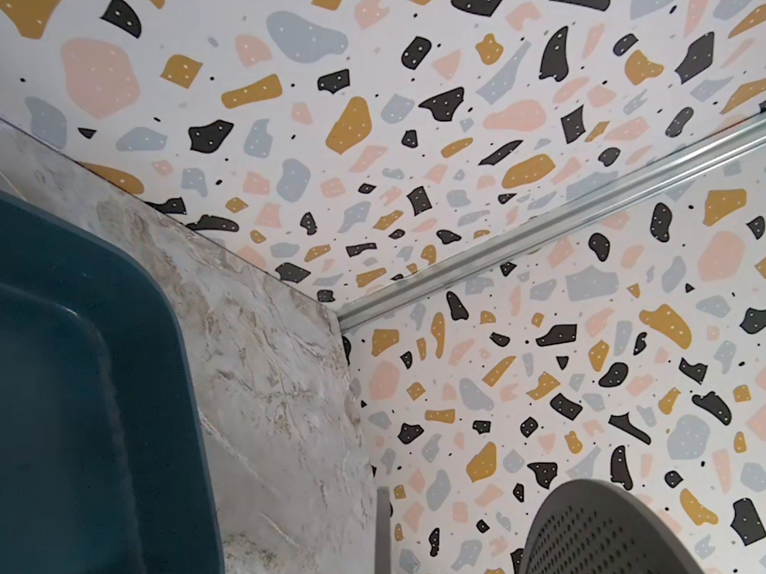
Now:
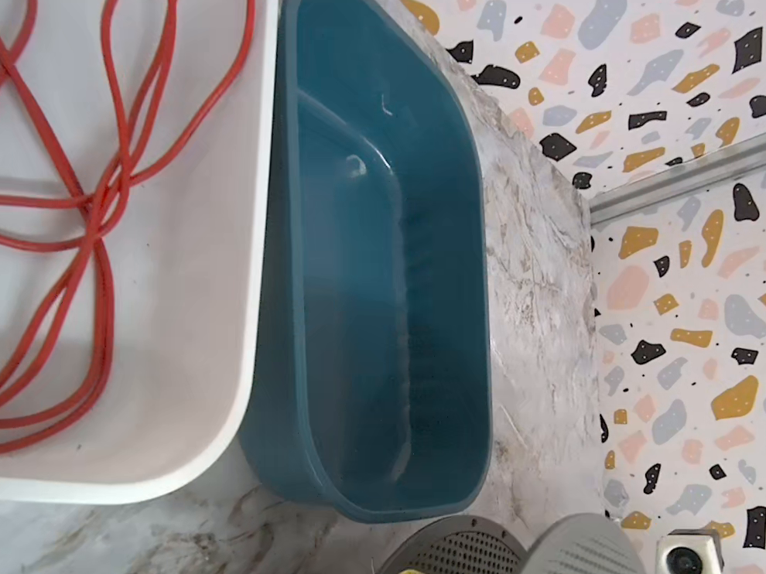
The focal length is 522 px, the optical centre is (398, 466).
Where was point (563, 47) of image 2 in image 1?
[268, 201]
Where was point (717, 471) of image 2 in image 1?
[482, 525]
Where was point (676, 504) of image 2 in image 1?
[458, 561]
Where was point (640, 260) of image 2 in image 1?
[389, 356]
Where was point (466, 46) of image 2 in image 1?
[177, 201]
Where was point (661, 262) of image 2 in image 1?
[406, 357]
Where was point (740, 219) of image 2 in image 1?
[456, 318]
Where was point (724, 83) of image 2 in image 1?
[412, 223]
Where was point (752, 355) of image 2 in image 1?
[487, 425]
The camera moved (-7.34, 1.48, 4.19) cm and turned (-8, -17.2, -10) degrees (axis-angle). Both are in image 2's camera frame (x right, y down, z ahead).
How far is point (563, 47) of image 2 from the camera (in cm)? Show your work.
Same point in image 1: (268, 201)
Lens distortion: small, but non-square pixels can throw off triangulation
Depth by eye ~ 48.2 cm
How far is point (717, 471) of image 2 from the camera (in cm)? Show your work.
Same point in image 1: (482, 525)
Lens distortion: small
With the camera's turn undone = (482, 525) rotated by (8, 17.2, 10) degrees = (648, 483)
Parallax in x = 648 - 717 = -69 px
Pixels from centre = 648 - 398 = 250 px
Depth = (focal length * move right - pixels from centre * move ahead) / parallax = (522 * (-7.34) - 250 * 4.19) / (-69) = (-3831.48 - 1047.5) / (-69) = -4878.98 / (-69) = 70.7 cm
